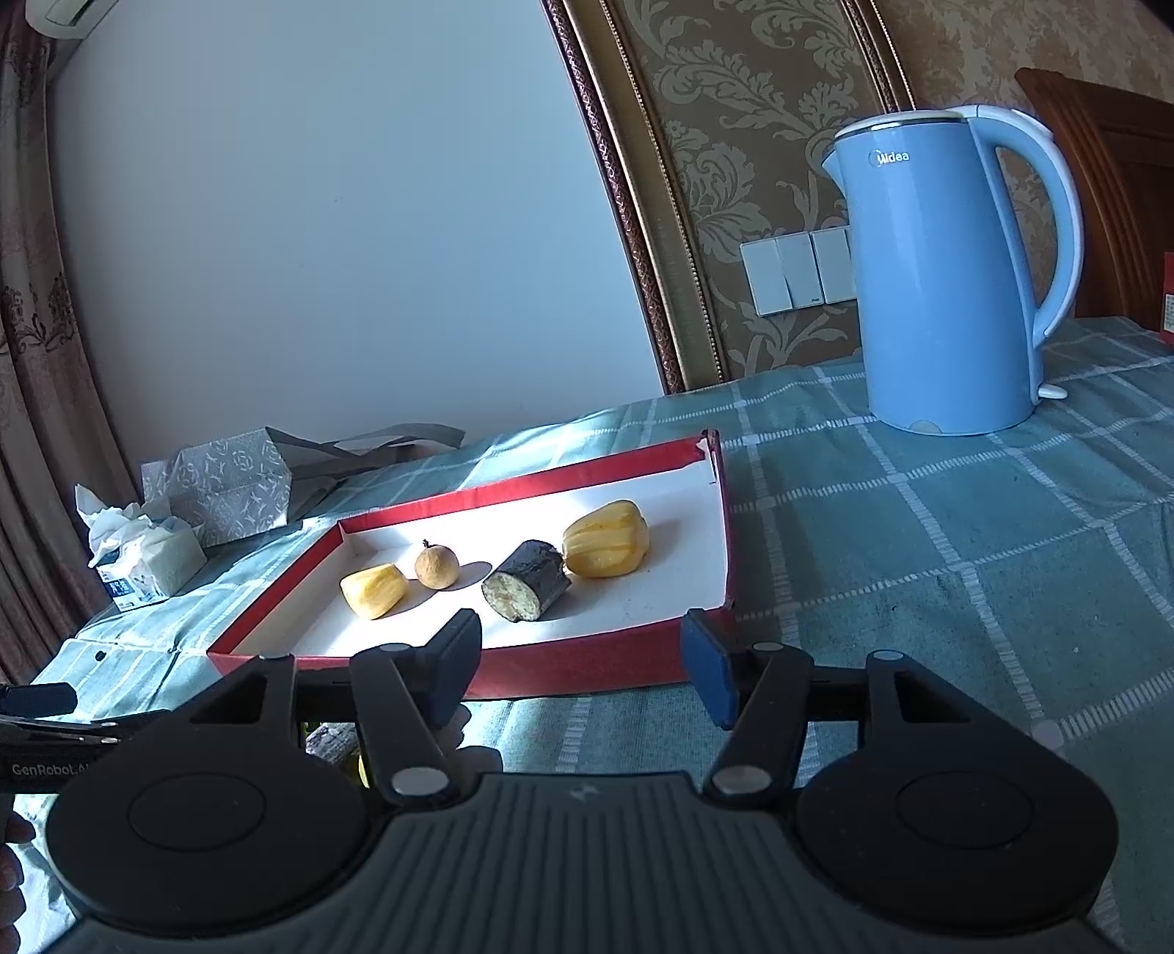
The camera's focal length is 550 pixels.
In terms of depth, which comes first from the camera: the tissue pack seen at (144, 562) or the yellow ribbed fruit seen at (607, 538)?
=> the yellow ribbed fruit
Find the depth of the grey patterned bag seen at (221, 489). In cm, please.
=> around 57.8 cm
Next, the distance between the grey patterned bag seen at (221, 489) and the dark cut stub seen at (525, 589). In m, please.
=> around 0.522 m
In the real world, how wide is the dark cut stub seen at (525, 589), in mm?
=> around 33 mm
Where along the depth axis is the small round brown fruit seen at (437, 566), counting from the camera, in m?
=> around 0.334 m
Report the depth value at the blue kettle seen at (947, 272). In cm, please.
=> around 28.9 cm
